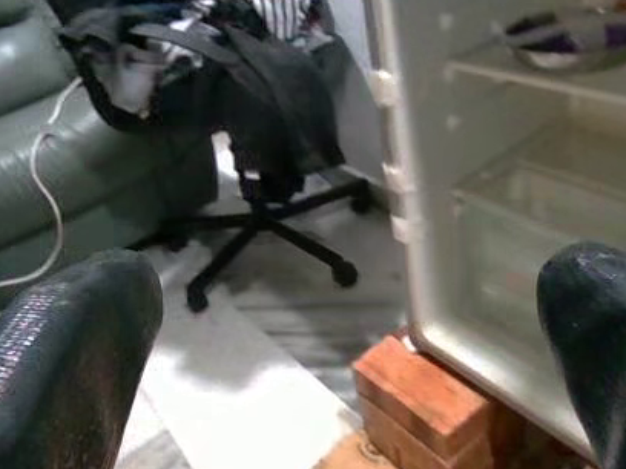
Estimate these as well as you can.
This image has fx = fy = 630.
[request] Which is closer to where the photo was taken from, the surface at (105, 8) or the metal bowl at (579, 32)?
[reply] metal bowl at (579, 32)
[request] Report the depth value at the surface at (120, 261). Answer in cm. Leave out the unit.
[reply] 9.0
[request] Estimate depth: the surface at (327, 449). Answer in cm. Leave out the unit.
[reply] 107.4
